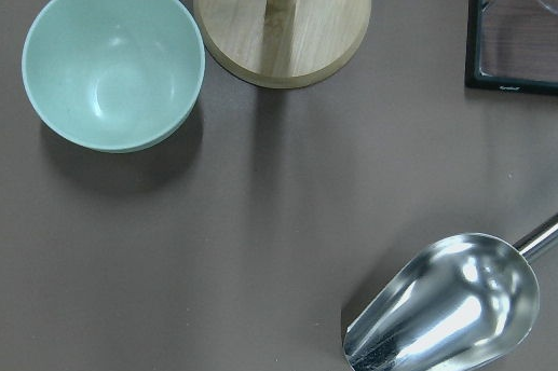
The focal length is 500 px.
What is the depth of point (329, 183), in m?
0.42
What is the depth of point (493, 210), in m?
0.41
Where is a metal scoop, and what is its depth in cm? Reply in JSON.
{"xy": [460, 306], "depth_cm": 38.5}
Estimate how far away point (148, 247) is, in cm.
41.2
